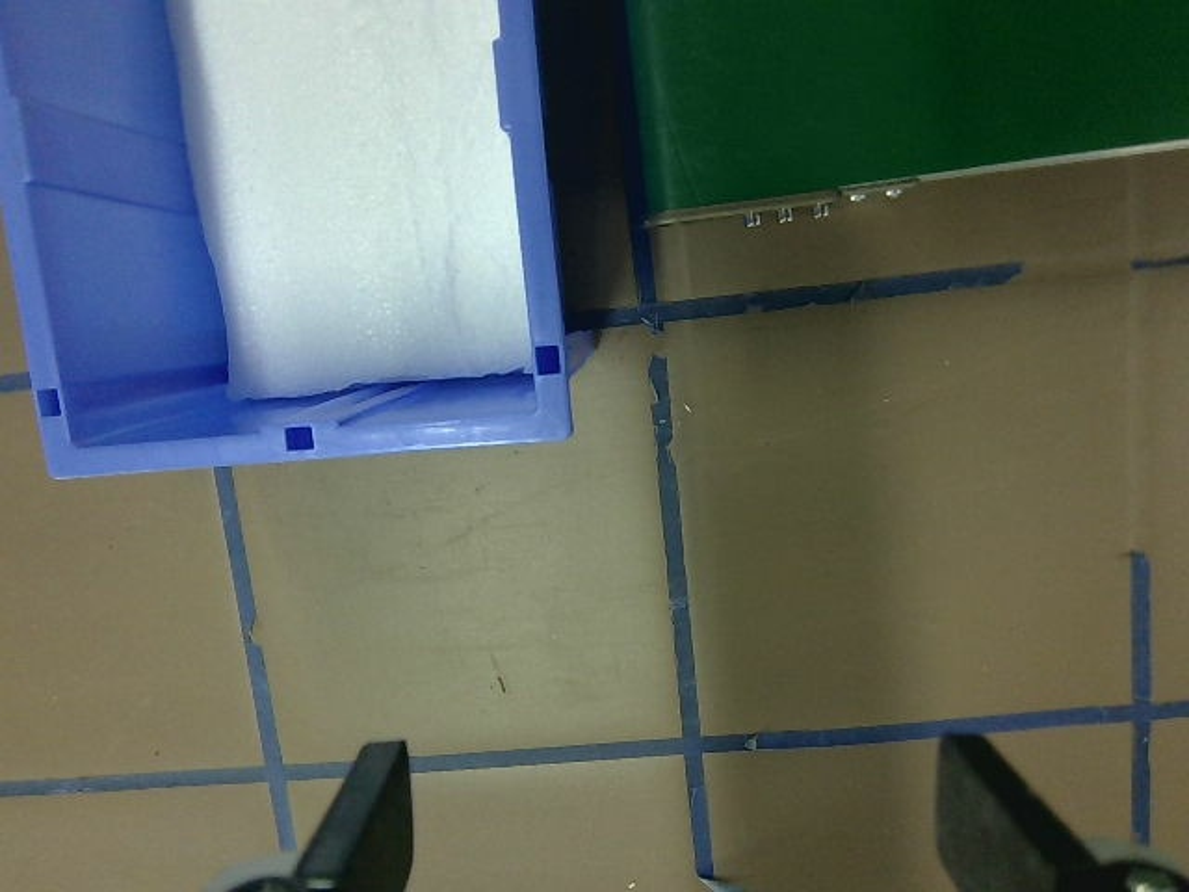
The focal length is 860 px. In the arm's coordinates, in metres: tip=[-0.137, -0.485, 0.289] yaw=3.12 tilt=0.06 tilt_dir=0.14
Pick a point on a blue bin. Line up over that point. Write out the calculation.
Blue bin: at (117, 292)
Going straight down, the gripper lands at: (658, 488)
Offset right in the picture ~ -0.223 m
Offset up in the picture ~ 0.101 m
Picture right, in the arm's axes = (cos(yaw), sin(yaw)) = (cos(3.12), sin(3.12)) = (-1.000, 0.022)
Picture up, in the arm's axes = (-sin(yaw), cos(yaw)) = (-0.022, -1.000)
Move = offset right * picture right + offset up * picture up = -0.223 * (-1.000, 0.022) + 0.101 * (-0.022, -1.000) = (0.221, -0.106) m
New position = tip + move = (-0.137, -0.485) + (0.221, -0.106) = (0.084, -0.591) m
Length of the move = sqrt(0.221**2 + (-0.106)**2) = 0.245 m
Lined up before the move (within 0.02 m)? 0.245 >= 0.02, so no
